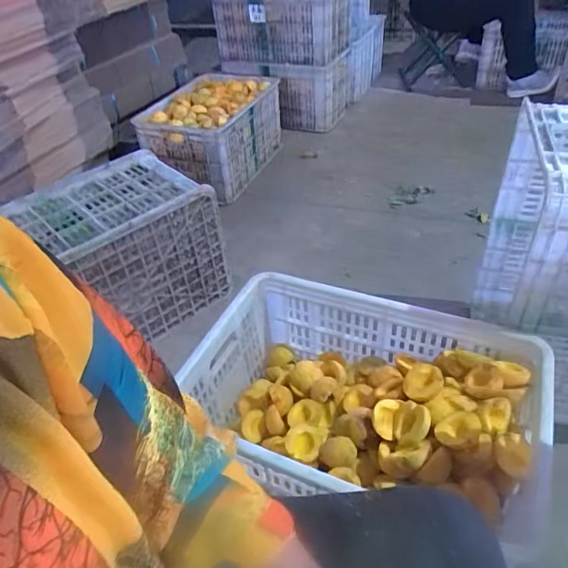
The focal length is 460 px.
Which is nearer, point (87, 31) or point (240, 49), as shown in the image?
point (87, 31)

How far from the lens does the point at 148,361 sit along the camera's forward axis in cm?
30.8

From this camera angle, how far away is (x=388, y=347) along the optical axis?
86.2 centimetres

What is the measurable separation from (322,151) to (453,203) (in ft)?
2.129

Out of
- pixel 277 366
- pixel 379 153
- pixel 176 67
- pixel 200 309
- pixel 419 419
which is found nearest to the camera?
pixel 419 419

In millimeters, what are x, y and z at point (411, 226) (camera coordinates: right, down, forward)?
(396, -179, 1439)

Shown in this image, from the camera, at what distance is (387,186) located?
1608 mm

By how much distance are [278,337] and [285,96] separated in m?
1.482

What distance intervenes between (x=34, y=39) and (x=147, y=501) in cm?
139.4

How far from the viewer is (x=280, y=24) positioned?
1.911 m

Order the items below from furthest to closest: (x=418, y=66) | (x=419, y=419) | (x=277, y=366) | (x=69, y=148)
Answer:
(x=418, y=66) → (x=69, y=148) → (x=277, y=366) → (x=419, y=419)

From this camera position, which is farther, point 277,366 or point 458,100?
point 458,100

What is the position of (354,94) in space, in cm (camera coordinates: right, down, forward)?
(35.0, -93.7, 228.9)

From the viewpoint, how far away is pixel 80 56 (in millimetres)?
1518

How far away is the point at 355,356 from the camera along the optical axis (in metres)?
0.916

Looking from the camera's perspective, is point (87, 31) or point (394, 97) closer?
point (87, 31)

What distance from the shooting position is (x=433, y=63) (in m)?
2.497

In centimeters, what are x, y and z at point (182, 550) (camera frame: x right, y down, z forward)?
(-6.4, 16.8, 29.2)

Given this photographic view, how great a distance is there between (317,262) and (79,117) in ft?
2.978

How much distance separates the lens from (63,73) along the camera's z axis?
143.9 centimetres

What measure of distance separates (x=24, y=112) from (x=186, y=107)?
591mm

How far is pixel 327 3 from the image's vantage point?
177.6 cm

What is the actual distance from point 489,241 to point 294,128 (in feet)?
4.399
